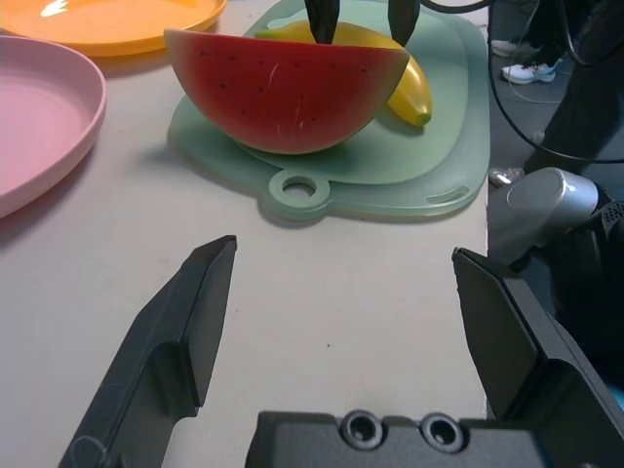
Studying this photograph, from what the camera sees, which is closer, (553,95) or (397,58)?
(397,58)

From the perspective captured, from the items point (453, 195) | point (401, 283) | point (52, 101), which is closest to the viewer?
point (401, 283)

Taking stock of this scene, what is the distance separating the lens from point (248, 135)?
0.228 m

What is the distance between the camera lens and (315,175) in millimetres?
228

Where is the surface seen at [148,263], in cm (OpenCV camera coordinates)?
(-8.2, 1.4, 19.3)

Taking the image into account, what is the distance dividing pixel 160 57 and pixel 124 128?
0.339 ft

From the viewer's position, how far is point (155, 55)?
0.332m

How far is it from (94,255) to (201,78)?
4.41 inches

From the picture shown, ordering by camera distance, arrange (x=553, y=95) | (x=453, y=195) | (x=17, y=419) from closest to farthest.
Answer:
(x=17, y=419) → (x=453, y=195) → (x=553, y=95)

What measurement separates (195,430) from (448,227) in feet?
0.525

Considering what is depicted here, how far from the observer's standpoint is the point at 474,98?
0.966 feet

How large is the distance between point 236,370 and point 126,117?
0.206 m

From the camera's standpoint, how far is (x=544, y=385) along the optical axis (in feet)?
0.262

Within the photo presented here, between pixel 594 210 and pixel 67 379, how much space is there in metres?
0.472

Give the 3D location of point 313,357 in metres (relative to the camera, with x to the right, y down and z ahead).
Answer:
(0.001, 0.052, 0.164)

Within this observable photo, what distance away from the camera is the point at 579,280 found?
33.8 centimetres

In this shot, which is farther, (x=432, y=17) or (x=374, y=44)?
(x=432, y=17)

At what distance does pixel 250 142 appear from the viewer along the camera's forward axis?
23.1cm

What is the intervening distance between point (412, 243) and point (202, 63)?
0.498ft

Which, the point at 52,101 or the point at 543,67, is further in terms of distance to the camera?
the point at 543,67

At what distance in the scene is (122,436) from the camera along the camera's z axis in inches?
2.50

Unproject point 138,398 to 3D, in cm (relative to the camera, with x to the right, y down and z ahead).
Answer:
(-3.2, 3.0, 7.0)

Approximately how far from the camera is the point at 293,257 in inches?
7.80
